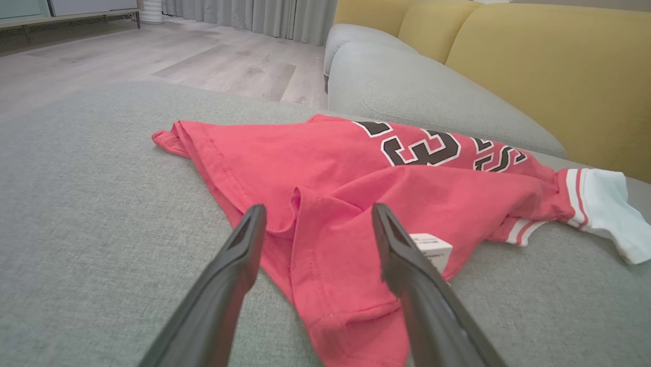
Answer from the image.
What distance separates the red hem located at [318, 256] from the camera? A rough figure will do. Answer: About 158 mm.
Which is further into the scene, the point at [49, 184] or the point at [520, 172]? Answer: The point at [520, 172].
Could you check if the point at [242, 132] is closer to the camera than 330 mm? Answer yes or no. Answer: Yes.
